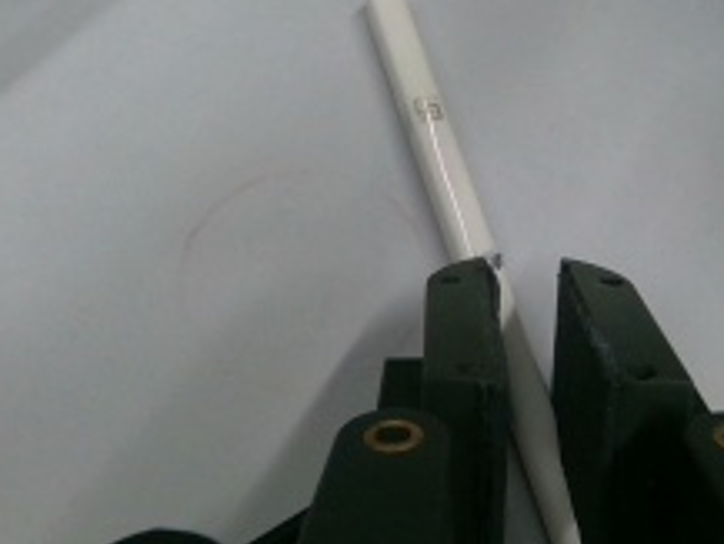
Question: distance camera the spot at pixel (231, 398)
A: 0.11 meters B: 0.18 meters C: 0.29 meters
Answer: A

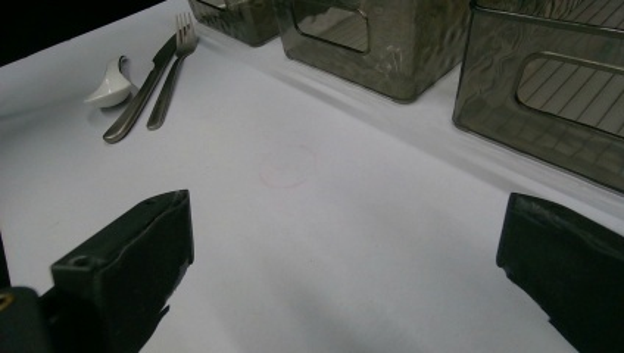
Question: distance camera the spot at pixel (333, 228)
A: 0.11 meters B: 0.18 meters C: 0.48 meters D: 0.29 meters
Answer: B

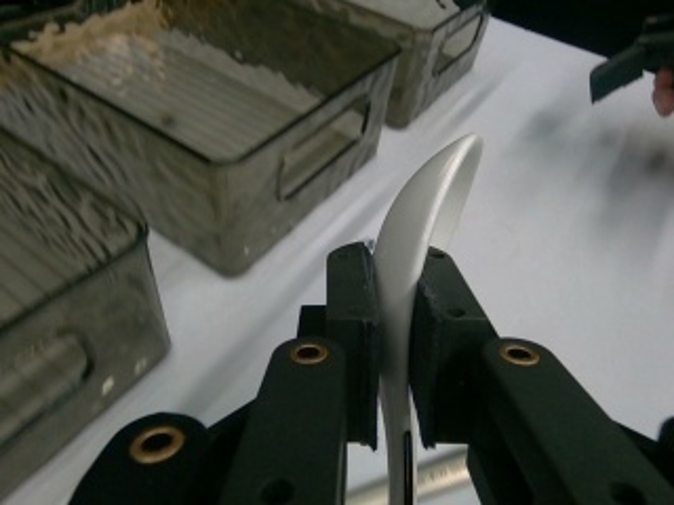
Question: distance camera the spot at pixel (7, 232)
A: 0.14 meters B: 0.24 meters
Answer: B

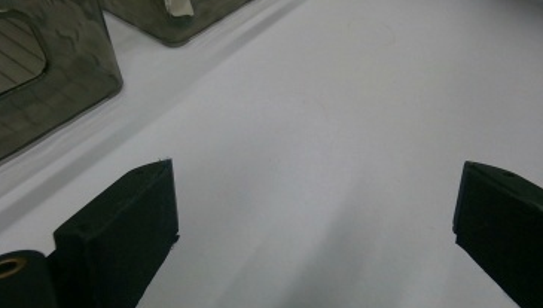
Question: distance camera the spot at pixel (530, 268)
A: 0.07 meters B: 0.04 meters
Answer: A

